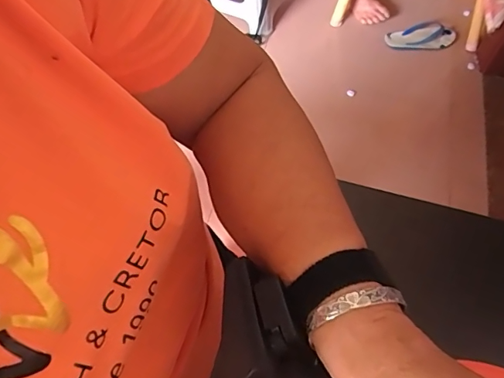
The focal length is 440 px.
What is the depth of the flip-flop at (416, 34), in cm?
148.9
